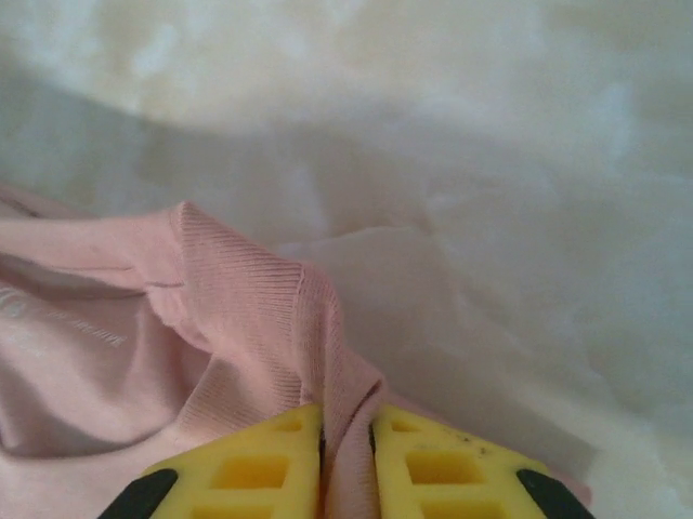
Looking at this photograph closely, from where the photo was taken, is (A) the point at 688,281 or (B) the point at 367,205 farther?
(B) the point at 367,205

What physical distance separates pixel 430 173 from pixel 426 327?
44mm

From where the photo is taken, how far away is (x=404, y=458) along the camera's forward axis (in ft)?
0.22

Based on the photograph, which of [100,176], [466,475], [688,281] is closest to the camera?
[466,475]

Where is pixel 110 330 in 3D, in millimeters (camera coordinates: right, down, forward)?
(-83, 23, 149)

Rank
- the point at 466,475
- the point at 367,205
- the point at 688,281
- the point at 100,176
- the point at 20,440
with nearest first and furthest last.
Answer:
1. the point at 466,475
2. the point at 688,281
3. the point at 367,205
4. the point at 20,440
5. the point at 100,176

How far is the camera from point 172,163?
6.45 inches

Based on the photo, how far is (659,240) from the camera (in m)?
0.10

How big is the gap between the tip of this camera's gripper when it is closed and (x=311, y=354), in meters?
0.02

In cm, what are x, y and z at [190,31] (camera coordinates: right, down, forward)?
(-5.9, -8.7, 15.8)

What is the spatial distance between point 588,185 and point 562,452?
6.8 cm

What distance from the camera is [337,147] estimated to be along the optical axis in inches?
5.25

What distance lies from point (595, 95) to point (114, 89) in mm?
178

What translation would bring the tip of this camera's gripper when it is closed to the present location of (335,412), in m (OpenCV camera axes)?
(-0.003, -0.007, -0.011)

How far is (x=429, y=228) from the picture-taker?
122mm

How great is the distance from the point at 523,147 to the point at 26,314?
17.2cm

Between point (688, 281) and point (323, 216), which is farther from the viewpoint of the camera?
point (323, 216)

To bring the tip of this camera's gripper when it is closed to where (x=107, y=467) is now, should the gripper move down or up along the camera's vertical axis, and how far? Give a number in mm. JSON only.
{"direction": "down", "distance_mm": 36}

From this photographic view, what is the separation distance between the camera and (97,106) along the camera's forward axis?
182 millimetres

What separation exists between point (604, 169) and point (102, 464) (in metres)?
0.18

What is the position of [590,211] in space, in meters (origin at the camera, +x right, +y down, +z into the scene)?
(0.060, -0.013, 0.104)

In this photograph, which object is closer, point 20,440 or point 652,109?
point 652,109

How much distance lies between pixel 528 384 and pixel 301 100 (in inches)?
4.30

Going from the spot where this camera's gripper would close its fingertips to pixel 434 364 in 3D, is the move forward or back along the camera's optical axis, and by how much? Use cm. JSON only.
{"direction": "forward", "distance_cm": 2.9}

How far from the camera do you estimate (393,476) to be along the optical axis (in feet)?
0.20

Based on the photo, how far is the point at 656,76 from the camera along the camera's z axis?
0.320 ft

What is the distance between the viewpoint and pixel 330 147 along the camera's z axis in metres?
0.13
